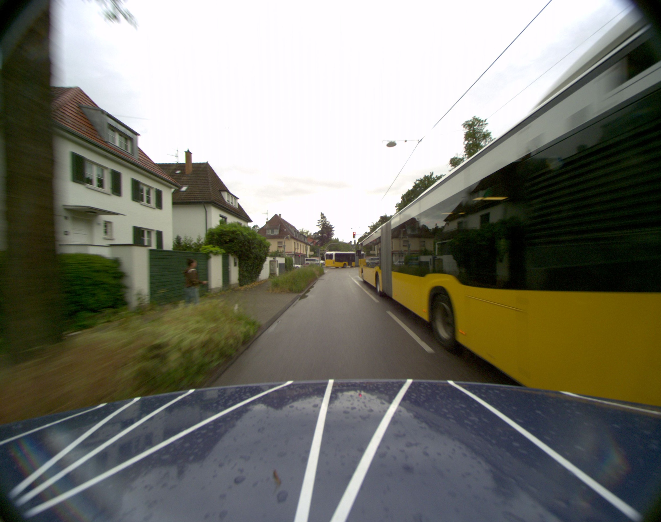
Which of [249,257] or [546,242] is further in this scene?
[249,257]

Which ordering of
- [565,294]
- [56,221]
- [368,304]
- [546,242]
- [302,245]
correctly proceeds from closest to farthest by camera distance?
[565,294], [546,242], [368,304], [56,221], [302,245]

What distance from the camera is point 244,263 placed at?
1334 cm

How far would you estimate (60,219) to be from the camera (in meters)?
9.89

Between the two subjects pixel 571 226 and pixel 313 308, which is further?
pixel 313 308

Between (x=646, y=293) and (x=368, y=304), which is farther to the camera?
(x=368, y=304)

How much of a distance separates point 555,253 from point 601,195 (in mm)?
466

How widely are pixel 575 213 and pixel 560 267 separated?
43 cm

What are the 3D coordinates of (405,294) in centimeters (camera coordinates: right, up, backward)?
(178, -75, -562)

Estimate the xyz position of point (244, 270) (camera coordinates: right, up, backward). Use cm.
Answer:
(-512, -38, -1364)

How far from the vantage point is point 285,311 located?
25.4 feet

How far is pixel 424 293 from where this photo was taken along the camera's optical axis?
4434mm

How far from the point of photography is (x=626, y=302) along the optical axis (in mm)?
1330

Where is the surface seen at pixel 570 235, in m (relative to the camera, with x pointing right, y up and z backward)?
(1.84, 0.21, -1.79)

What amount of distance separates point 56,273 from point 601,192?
807 cm

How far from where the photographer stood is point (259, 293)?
1157 centimetres

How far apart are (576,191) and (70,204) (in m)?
16.1

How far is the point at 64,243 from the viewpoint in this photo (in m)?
10.1

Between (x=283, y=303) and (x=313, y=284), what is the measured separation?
7473 millimetres

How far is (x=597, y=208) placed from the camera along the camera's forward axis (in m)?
1.57

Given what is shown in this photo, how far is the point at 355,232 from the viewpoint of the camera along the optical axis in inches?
1453

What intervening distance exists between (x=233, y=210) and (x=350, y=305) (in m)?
22.2

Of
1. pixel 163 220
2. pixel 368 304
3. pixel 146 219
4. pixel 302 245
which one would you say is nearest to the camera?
pixel 368 304
